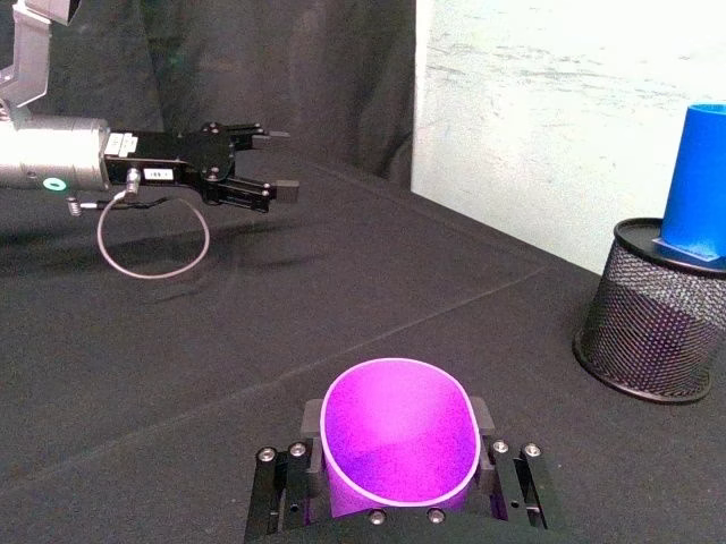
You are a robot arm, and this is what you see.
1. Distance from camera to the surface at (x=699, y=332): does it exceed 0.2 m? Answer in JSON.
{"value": true}
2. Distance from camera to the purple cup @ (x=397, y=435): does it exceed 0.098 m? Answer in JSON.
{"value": true}
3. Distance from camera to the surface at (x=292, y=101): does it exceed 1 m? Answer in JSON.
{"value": false}
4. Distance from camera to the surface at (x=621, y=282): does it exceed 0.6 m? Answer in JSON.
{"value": false}
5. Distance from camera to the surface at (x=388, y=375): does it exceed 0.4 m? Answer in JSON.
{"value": false}
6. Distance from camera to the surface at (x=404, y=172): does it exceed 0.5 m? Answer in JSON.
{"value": true}
